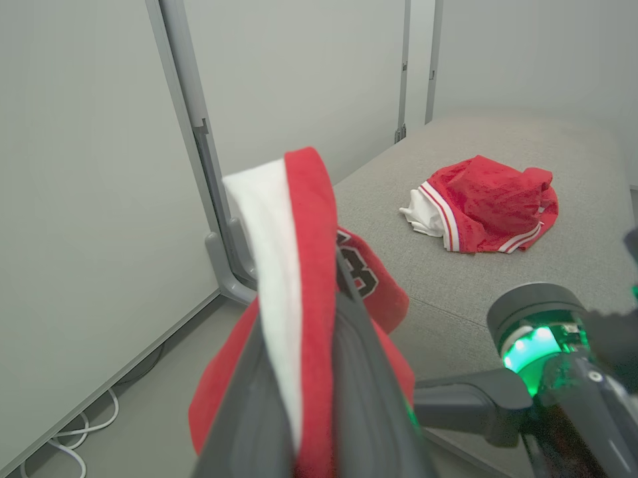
Which one is farther, camera-wise: the spot at pixel x=629, y=62 or the spot at pixel x=615, y=155? the spot at pixel x=629, y=62
What is the depth value of the spot at pixel x=569, y=253? approximately 44.1 cm
Estimate depth: the spot at pixel x=43, y=263. approximately 51.9 cm
Need depth of the spot at pixel x=274, y=46 from the camera. approximately 79.8 cm
Please compute the straight-line distance between the spot at pixel x=348, y=129 and the spot at pixel x=569, y=309. approximately 115.4 cm
